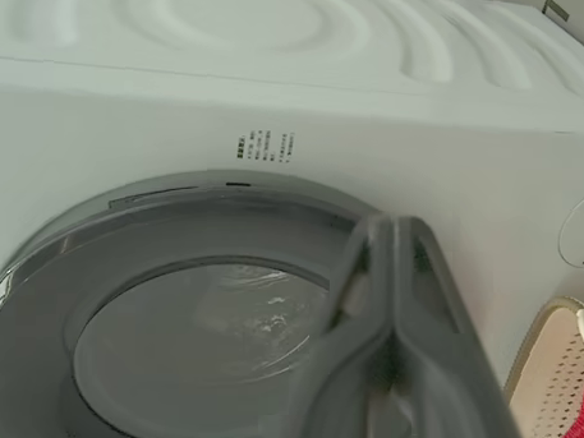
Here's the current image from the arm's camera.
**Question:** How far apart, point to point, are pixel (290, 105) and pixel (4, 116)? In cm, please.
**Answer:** About 21.4 centimeters.

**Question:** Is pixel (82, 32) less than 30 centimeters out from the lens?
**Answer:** No.

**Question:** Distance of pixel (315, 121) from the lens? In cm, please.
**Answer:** About 50.7 centimeters.

